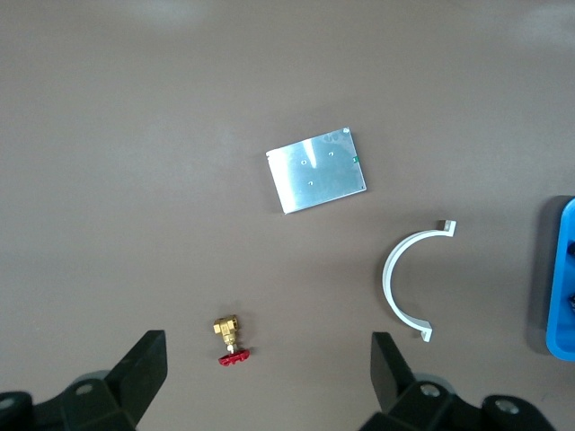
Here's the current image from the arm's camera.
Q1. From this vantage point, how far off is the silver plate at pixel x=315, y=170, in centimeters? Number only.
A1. 52.5

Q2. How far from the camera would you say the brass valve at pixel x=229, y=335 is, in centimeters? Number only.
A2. 57.5

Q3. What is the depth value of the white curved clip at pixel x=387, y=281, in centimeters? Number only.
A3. 55.3

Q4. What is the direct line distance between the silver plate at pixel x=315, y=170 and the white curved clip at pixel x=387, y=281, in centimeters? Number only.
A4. 21.0

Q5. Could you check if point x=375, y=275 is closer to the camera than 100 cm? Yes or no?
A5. Yes.

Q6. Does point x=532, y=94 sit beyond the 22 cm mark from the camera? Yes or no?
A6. Yes.

